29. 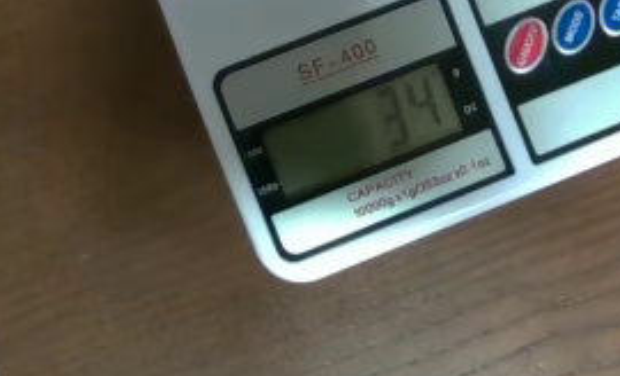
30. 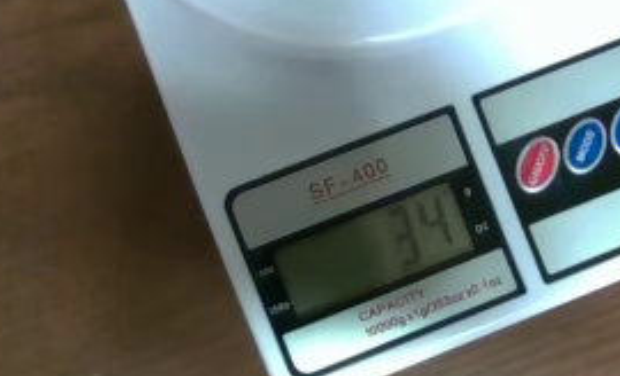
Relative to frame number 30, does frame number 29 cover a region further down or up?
down
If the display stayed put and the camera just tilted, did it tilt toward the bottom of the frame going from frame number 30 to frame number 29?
yes
